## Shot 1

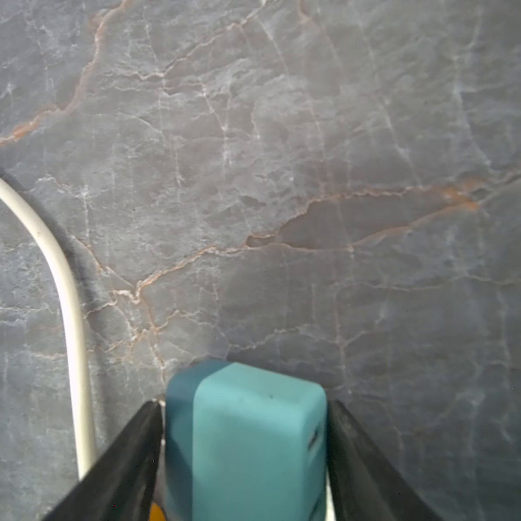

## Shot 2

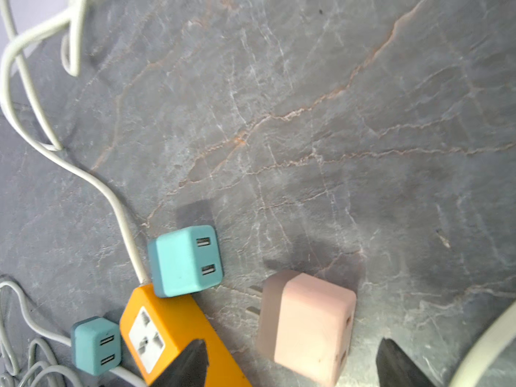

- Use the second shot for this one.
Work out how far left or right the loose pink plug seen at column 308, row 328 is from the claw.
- 10 mm right.
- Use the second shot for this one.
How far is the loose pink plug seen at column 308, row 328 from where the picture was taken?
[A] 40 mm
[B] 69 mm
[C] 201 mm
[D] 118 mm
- [D]
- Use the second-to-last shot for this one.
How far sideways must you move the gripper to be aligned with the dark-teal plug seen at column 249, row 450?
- 3 mm right.
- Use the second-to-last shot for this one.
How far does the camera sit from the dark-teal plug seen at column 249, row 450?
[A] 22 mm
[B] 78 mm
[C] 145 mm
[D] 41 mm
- [B]
